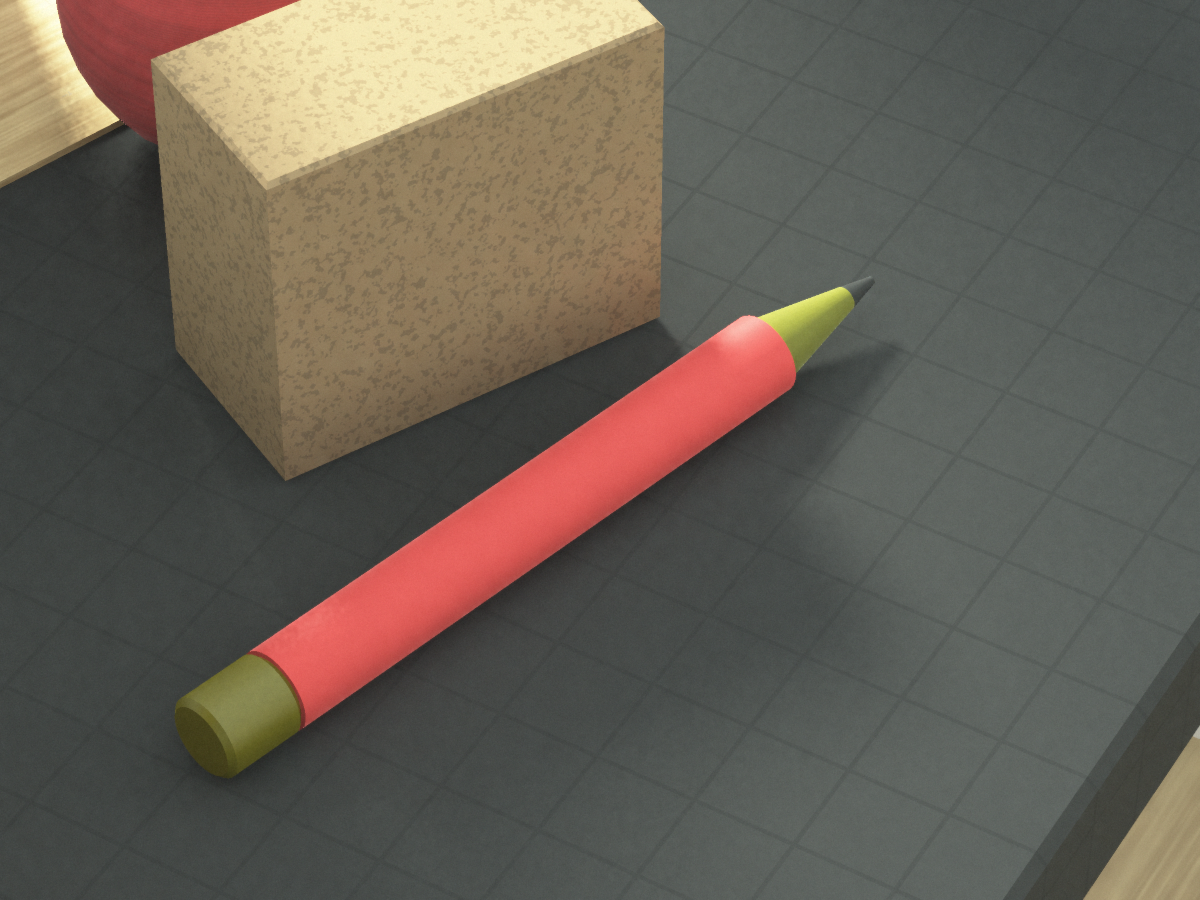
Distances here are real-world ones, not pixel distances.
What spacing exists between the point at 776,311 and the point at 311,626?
0.334 ft

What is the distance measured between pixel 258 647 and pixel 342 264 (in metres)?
0.062

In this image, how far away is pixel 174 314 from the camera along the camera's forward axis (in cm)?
74.4

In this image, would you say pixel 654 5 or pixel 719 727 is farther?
pixel 654 5

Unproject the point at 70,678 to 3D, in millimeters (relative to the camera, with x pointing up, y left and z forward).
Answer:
(-35, 81, 699)

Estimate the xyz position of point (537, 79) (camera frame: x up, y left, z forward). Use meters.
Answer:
(0.057, 0.010, 0.704)

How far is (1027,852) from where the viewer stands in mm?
675

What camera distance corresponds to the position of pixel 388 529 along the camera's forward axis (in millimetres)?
722

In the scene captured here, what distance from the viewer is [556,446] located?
71.7 cm

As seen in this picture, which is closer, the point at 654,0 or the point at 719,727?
the point at 719,727

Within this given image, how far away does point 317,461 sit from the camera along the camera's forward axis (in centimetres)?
73.0

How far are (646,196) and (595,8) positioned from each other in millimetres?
36

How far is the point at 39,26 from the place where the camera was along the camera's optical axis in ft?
2.650

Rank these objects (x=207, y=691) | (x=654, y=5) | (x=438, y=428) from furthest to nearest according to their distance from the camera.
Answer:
(x=654, y=5)
(x=438, y=428)
(x=207, y=691)

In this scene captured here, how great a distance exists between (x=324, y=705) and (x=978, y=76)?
18.8cm

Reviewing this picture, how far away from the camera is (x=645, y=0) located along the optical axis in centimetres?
81.5

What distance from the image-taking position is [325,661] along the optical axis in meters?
0.685
